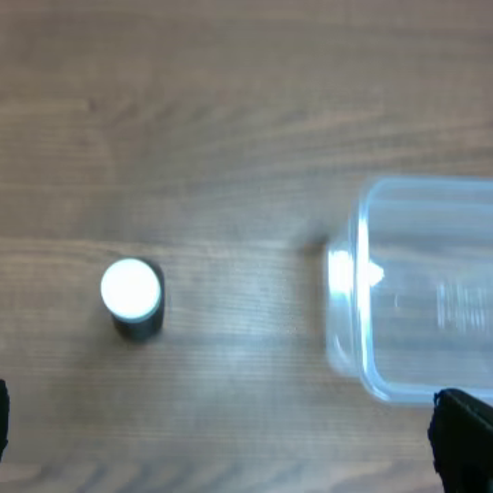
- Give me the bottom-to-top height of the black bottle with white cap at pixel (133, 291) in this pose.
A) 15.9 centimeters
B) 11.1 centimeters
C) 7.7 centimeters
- B
